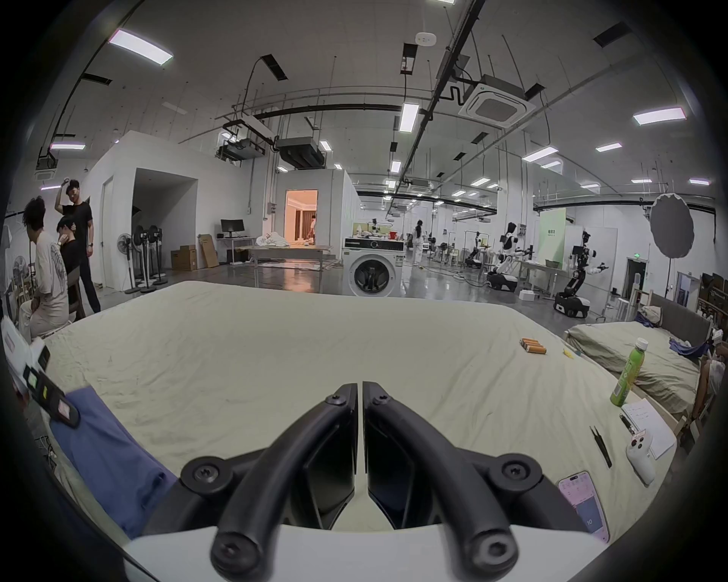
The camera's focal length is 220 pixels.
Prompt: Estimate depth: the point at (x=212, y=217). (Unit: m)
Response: 4.79 m

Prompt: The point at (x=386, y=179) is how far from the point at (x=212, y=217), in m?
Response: 6.46 m

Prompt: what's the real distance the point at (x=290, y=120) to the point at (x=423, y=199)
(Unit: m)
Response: 5.68 m

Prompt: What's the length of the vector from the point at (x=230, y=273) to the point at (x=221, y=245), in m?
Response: 1.80 m

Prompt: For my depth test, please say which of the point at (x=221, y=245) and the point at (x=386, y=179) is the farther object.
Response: the point at (x=386, y=179)

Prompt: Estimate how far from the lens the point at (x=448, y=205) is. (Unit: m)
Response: 7.41 m

